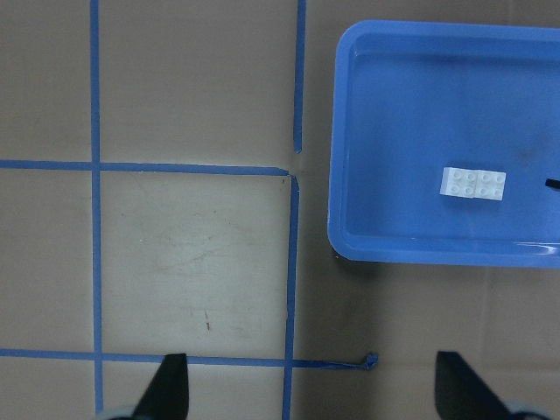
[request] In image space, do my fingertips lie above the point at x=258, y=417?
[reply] Yes.
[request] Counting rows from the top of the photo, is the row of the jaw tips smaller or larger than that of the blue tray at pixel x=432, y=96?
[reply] The row number is larger for the jaw tips.
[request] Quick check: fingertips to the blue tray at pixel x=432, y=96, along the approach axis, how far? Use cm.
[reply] The blue tray at pixel x=432, y=96: 33.0 centimeters.
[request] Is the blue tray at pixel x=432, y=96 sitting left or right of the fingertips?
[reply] The answer is right.
